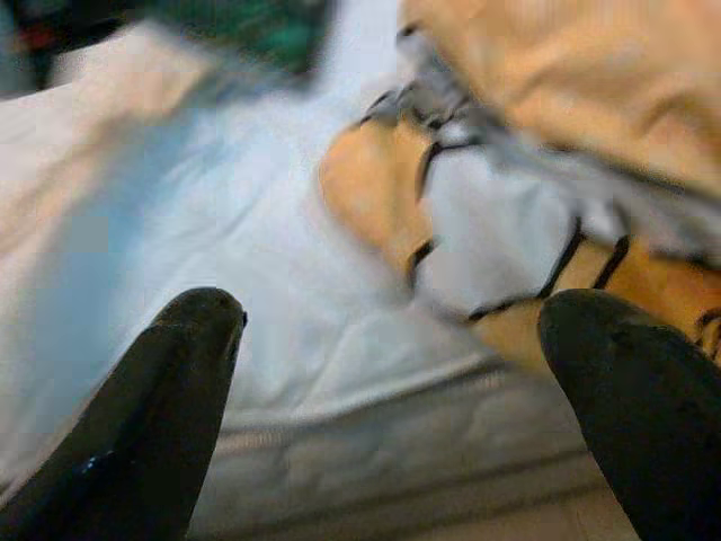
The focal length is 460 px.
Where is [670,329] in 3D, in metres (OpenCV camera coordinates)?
(0.051, 0.010, 0.075)

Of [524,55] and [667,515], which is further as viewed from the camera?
[524,55]

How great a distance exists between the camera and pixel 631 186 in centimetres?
22.6

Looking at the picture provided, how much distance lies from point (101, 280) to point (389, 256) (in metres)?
0.18

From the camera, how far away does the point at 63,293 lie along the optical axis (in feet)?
0.95

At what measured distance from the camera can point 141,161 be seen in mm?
327

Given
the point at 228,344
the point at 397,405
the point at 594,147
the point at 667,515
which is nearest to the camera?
the point at 667,515

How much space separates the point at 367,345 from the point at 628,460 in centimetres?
19.4

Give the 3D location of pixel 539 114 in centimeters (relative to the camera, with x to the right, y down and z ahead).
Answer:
(9.0, -7.8, 23.0)

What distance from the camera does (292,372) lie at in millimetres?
268

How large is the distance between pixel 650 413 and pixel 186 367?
0.07 m

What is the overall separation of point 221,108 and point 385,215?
170 millimetres

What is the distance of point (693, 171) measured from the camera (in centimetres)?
21.5

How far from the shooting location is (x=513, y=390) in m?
0.30

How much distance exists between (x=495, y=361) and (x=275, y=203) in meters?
0.17

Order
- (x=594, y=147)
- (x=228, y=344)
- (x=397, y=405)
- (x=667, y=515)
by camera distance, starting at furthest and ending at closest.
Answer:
(x=397, y=405) → (x=594, y=147) → (x=228, y=344) → (x=667, y=515)

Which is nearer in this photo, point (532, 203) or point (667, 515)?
point (667, 515)

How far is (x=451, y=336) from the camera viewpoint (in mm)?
265

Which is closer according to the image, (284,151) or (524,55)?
(524,55)

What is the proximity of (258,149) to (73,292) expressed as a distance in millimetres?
149

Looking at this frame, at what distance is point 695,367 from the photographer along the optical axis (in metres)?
0.07

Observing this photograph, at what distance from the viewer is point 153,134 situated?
338 millimetres

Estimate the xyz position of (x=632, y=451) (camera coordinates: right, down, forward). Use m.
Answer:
(0.045, 0.030, 0.075)
